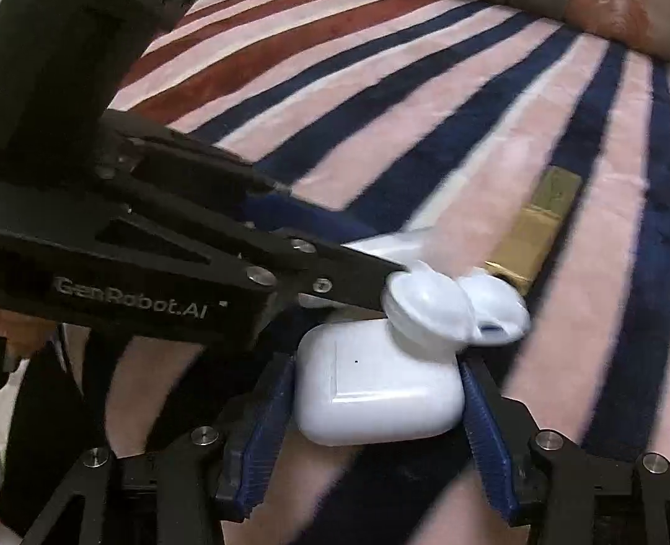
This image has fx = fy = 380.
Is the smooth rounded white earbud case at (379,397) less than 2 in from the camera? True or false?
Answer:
false
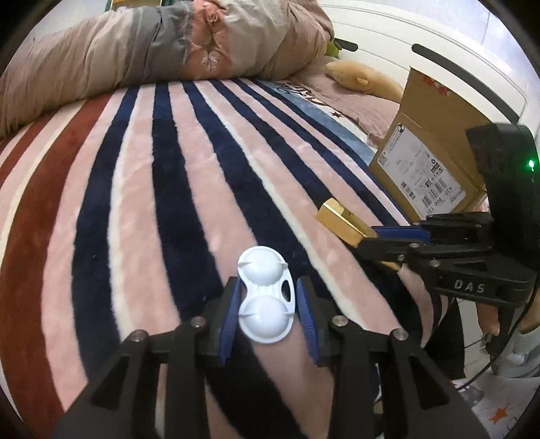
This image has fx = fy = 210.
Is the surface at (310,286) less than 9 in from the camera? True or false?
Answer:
true
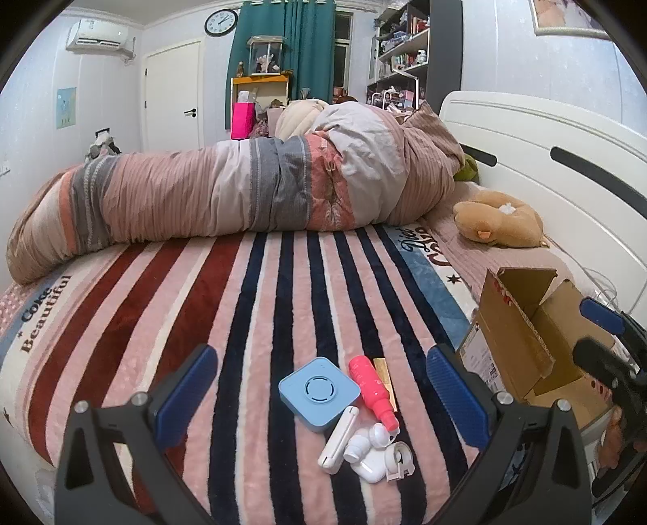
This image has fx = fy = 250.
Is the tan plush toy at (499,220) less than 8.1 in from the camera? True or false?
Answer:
false
